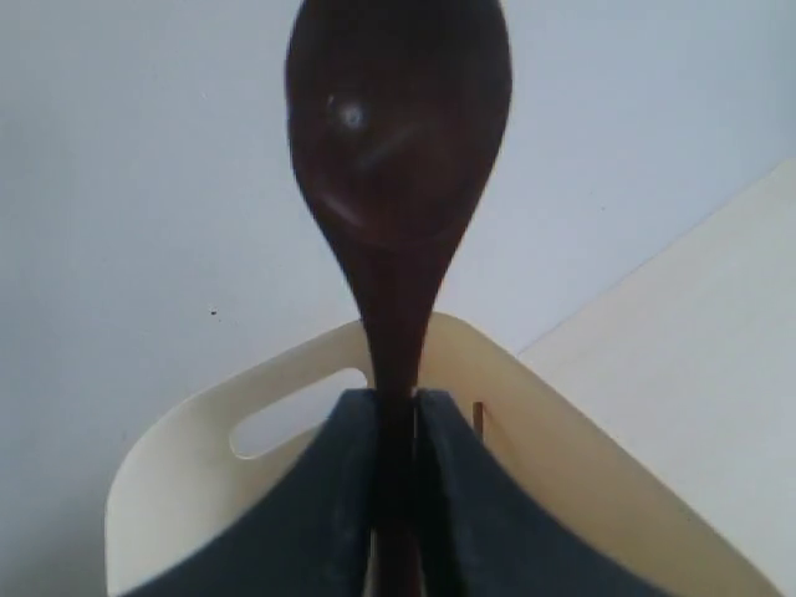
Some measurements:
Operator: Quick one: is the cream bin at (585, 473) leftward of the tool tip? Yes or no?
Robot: No.
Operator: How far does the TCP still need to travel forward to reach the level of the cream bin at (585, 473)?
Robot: Still 10.1 centimetres.
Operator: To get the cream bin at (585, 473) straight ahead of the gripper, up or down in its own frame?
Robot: Move the gripper down.
